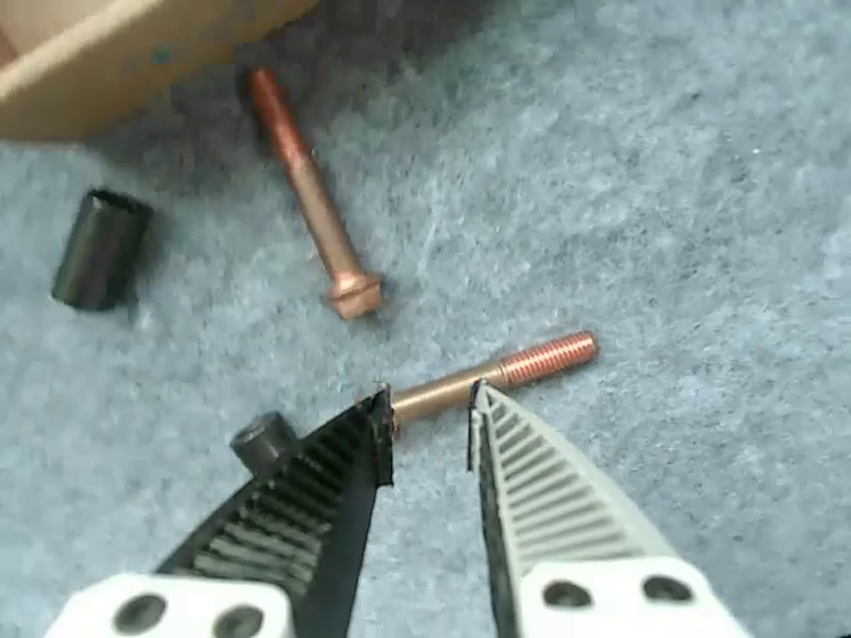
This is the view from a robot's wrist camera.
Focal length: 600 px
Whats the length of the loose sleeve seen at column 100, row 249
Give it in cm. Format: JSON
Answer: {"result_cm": 3.5}
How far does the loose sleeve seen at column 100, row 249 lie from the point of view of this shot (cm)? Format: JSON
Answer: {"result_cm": 16.9}
